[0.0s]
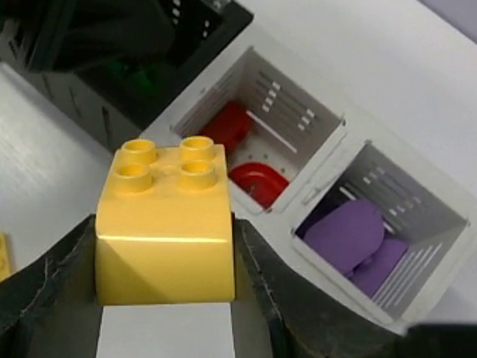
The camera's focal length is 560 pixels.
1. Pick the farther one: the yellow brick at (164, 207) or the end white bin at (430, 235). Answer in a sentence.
Of the two, the yellow brick at (164, 207) and the end white bin at (430, 235), the farther is the end white bin.
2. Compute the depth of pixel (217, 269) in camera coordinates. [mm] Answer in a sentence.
The camera is separated from pixel (217, 269) by 128 millimetres.
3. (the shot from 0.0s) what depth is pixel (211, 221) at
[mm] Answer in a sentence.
Along the camera's viewing axis, pixel (211, 221) is 132 millimetres out.
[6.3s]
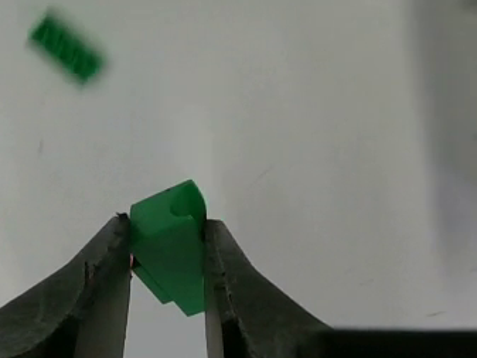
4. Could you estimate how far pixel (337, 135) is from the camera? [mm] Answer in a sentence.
The camera is separated from pixel (337, 135) by 288 millimetres.
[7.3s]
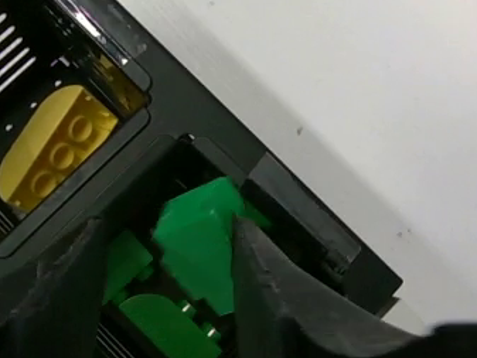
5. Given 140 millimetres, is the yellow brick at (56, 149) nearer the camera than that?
No.
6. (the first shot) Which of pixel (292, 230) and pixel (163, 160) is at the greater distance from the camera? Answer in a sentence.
As for pixel (292, 230) and pixel (163, 160), the farther away is pixel (292, 230).
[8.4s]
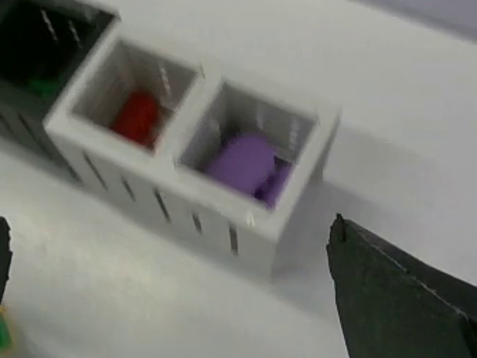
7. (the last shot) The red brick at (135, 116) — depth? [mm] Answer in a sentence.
The scene depth at the red brick at (135, 116) is 480 millimetres.
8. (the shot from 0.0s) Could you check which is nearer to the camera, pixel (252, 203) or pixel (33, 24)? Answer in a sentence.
Out of pixel (252, 203) and pixel (33, 24), closest to the camera is pixel (33, 24).
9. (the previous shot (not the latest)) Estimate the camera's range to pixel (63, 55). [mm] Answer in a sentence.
The depth of pixel (63, 55) is 289 millimetres.
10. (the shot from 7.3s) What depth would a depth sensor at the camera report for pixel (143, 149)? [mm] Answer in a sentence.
The estimated depth of pixel (143, 149) from the camera is 183 millimetres.
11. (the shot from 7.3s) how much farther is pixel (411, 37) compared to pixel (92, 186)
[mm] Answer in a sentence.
How much farther pixel (411, 37) is than pixel (92, 186) from the camera: 164 millimetres.
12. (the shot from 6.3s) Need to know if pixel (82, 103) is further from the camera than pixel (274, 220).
No.
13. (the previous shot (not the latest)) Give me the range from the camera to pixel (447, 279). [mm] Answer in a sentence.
The depth of pixel (447, 279) is 326 millimetres.
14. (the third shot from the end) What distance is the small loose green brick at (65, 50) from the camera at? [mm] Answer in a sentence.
The distance from the camera to the small loose green brick at (65, 50) comes out to 239 millimetres.
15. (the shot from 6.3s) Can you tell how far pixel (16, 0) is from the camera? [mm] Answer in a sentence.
The scene depth at pixel (16, 0) is 232 millimetres.
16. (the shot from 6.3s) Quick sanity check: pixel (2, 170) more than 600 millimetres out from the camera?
No.
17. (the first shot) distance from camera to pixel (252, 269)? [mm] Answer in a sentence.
Pixel (252, 269) lies at roughly 106 millimetres from the camera.
